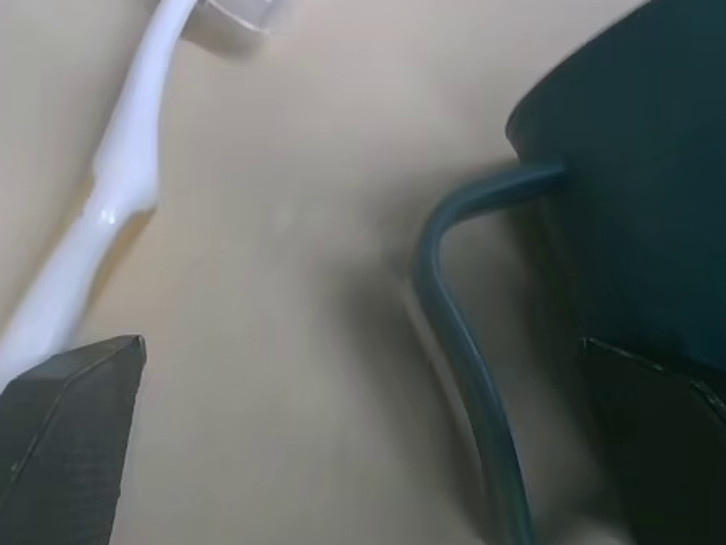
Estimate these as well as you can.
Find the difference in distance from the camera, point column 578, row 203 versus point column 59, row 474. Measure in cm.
Approximately 4cm
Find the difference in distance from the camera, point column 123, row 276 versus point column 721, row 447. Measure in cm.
Approximately 3cm
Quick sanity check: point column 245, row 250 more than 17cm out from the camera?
No
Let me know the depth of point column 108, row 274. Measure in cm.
Approximately 10cm
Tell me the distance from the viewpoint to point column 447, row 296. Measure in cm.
Approximately 9cm
